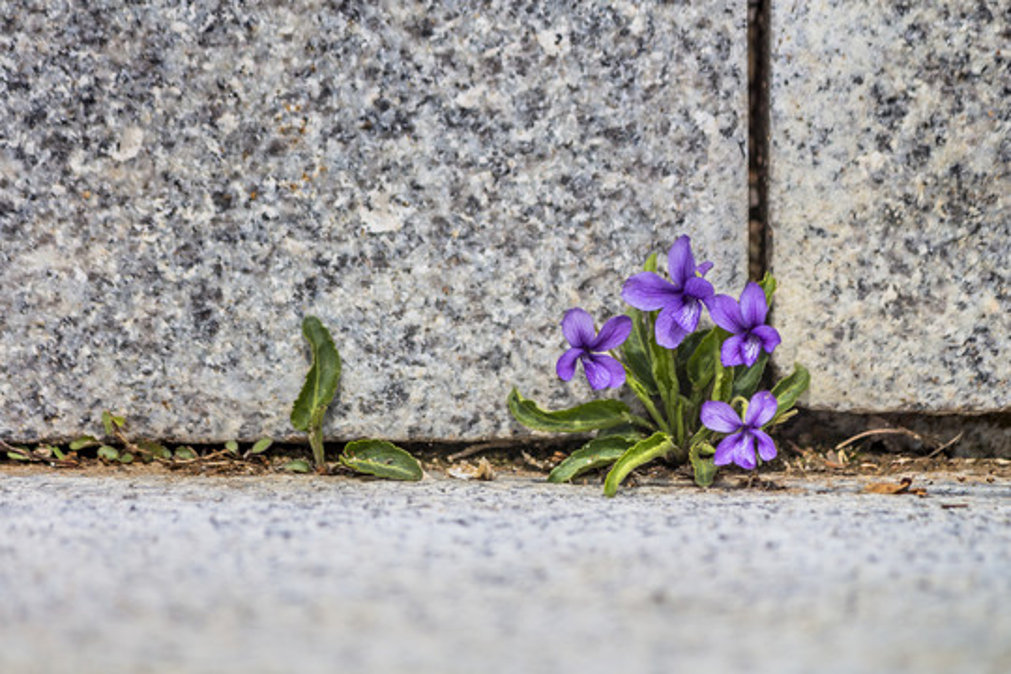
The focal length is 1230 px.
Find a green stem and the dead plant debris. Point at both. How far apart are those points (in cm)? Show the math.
Green stem: pixel (643, 397), depth ≈ 24.5 cm
Dead plant debris: pixel (895, 489), depth ≈ 23.1 cm
Gap across the image ≈ 4.9 cm
Depth gap = 24.5 - 23.1 = 1.4 cm
Distance = √(gap across the image² + depth gap²) = √(4.9² + 1.4²) = 5.1 cm
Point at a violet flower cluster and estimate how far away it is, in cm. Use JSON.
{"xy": [673, 334], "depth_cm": 23.9}
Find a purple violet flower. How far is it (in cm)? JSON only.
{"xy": [673, 294], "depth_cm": 23.9}
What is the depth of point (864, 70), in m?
0.244
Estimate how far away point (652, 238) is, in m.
0.249
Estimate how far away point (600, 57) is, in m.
0.245
